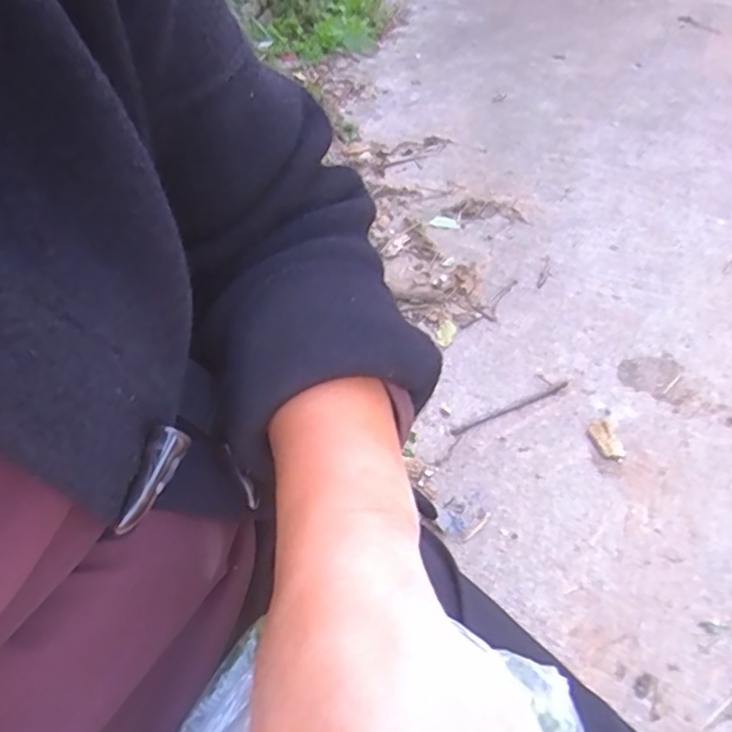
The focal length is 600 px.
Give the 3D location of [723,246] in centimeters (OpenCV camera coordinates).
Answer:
(71.9, -24.0, 120.0)

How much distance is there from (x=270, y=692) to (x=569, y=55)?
7.840 ft

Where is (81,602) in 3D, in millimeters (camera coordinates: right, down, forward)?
(-105, 87, 221)

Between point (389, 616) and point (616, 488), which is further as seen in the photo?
point (616, 488)

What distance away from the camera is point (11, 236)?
0.524 ft

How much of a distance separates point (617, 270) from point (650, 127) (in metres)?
0.664

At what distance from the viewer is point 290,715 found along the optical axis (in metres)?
0.168

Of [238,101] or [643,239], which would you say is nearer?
[238,101]

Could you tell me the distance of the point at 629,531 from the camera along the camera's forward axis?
2.423 feet

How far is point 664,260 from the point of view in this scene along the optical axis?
3.799 feet

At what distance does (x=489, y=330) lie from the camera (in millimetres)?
1007

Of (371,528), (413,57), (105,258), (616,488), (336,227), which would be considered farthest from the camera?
(413,57)

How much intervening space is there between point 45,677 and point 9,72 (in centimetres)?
19.7

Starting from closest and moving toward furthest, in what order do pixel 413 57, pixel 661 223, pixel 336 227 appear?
pixel 336 227
pixel 661 223
pixel 413 57

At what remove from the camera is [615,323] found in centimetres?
100.6

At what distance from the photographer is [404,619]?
0.186 metres

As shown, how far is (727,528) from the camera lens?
73.7 centimetres

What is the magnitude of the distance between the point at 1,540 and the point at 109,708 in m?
0.112

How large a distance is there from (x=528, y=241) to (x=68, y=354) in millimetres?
1113

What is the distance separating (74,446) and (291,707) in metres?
0.095

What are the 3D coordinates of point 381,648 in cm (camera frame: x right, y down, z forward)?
(0.5, 8.2, 17.4)

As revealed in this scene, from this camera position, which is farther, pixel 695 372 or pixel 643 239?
pixel 643 239

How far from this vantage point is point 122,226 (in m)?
0.184
